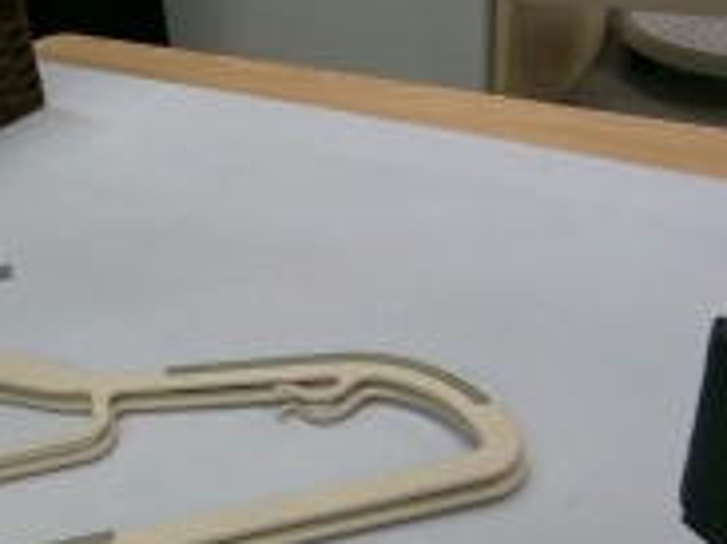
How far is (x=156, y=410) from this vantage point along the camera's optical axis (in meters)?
0.316

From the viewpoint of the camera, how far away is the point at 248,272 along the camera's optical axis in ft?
1.282

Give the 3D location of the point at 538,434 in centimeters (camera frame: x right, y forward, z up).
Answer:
(5.7, 30.0, -5.5)

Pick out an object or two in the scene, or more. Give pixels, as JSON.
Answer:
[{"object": "flat hanger", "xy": [248, 462]}]

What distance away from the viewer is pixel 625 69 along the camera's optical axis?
2038 mm

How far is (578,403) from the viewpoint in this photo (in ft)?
1.027

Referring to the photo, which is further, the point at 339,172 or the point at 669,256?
the point at 339,172

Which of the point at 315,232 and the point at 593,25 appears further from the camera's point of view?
the point at 593,25

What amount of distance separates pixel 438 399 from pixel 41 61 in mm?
484

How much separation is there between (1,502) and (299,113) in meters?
0.319

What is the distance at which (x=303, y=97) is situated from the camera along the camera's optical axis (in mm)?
601

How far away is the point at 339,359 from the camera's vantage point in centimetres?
32.7

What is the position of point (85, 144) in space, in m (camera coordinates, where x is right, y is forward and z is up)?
(-0.171, 0.516, 0.079)

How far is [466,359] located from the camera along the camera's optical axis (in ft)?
1.096

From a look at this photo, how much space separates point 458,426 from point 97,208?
0.798ft

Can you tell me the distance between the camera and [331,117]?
522mm

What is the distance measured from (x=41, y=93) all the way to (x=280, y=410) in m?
0.355
